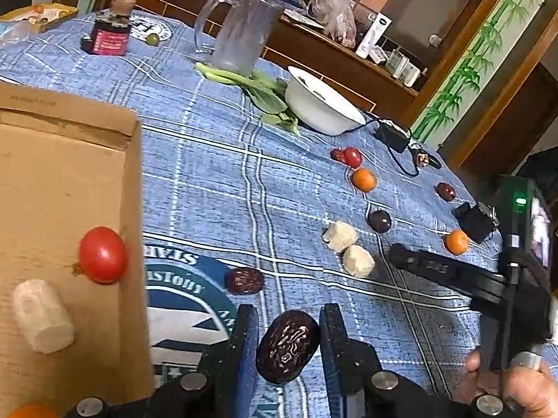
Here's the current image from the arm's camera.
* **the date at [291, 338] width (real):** 1.8 centimetres
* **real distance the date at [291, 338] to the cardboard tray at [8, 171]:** 23.4 centimetres
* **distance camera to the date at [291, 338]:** 11.4 centimetres
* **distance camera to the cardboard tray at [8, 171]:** 18.9 centimetres
